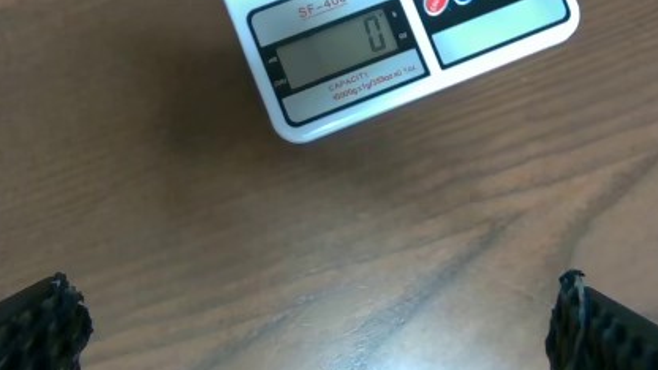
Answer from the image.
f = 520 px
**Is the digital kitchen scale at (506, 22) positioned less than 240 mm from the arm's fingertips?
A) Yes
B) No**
A

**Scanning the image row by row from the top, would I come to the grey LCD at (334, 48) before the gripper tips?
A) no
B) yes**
B

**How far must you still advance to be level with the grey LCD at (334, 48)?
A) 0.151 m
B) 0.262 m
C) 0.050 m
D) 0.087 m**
A

